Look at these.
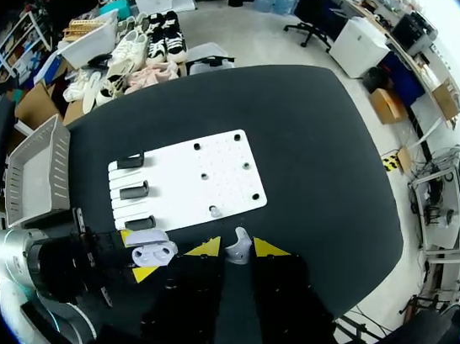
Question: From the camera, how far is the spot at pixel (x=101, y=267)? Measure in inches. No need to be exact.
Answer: 6

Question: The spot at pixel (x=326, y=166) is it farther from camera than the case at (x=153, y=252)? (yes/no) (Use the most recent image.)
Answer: yes

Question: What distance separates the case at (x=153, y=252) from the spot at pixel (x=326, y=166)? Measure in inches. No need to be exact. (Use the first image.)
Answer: 15

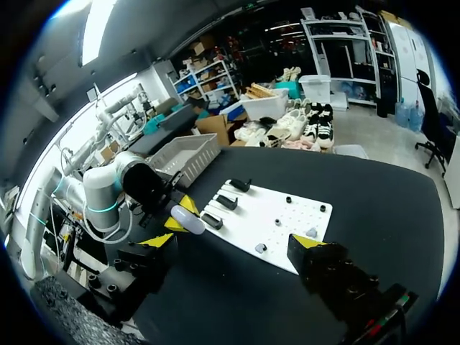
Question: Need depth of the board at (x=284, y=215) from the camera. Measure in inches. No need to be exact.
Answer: 12

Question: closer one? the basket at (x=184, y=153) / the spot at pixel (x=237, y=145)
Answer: basket at (x=184, y=153)

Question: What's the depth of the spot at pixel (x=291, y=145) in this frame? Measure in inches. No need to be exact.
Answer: 31

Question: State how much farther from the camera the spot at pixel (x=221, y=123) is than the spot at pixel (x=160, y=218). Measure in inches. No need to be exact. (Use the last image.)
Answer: 54

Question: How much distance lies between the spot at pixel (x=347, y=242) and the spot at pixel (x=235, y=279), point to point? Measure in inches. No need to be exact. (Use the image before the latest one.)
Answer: 10

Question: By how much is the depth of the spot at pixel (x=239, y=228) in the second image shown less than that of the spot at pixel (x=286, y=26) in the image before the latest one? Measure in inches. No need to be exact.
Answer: 51

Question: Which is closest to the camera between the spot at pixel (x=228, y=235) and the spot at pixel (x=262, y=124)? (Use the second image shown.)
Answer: spot at pixel (x=228, y=235)

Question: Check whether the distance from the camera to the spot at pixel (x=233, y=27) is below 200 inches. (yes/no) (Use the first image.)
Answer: yes

